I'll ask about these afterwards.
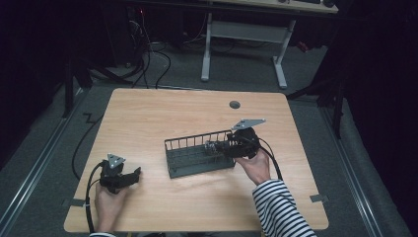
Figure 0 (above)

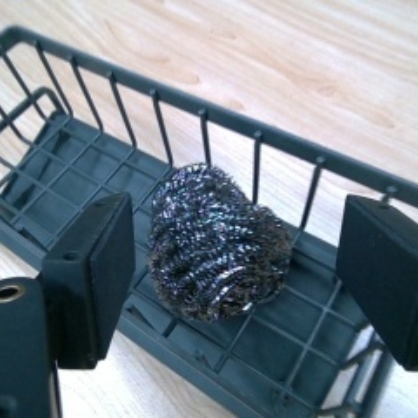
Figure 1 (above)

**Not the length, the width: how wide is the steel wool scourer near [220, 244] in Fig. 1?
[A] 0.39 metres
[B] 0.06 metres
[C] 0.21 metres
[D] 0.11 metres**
B

